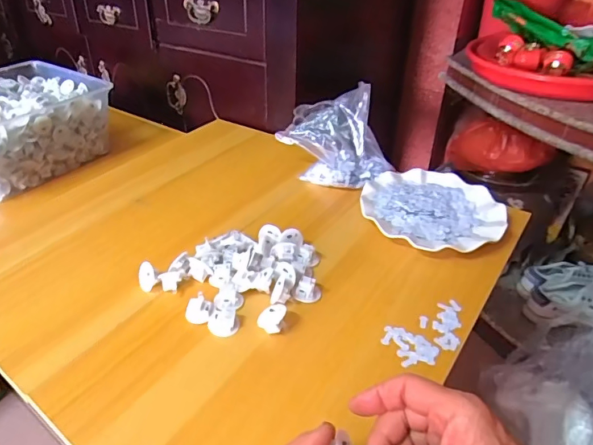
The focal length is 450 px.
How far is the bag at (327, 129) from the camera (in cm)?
71.0
